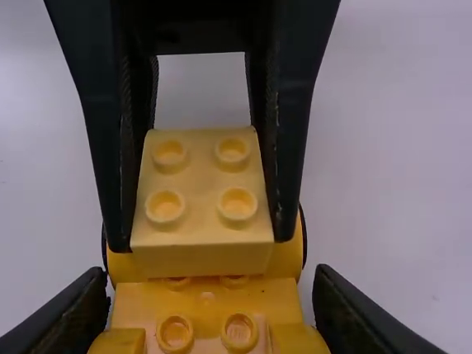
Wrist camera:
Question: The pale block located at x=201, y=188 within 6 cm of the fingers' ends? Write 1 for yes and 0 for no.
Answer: 1

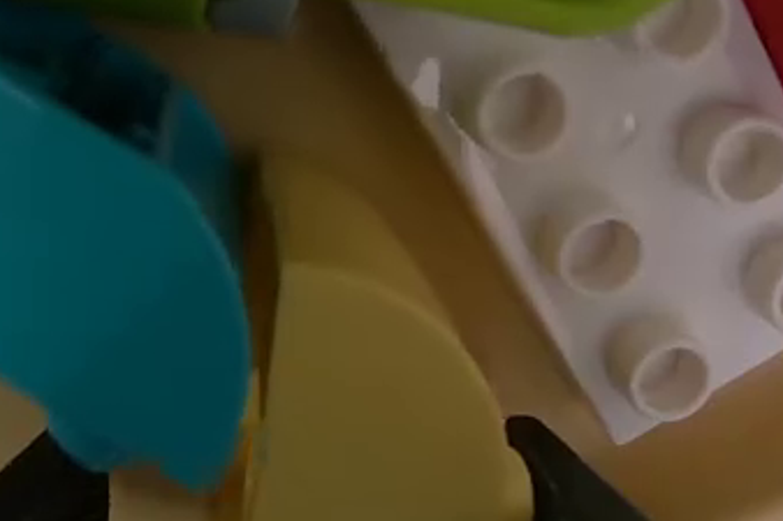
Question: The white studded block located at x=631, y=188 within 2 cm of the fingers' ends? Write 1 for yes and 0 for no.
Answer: 0

